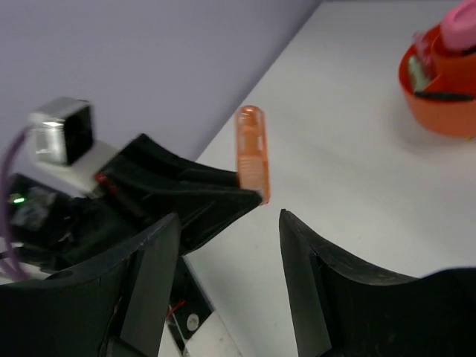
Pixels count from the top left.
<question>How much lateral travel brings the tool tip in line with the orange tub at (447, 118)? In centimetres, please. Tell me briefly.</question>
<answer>Around 26.5 centimetres right.</answer>
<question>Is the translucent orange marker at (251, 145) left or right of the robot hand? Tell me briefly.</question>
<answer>Right, as far as I can tell.</answer>
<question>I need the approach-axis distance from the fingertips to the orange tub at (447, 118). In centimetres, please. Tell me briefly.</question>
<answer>Still 20.9 centimetres.</answer>
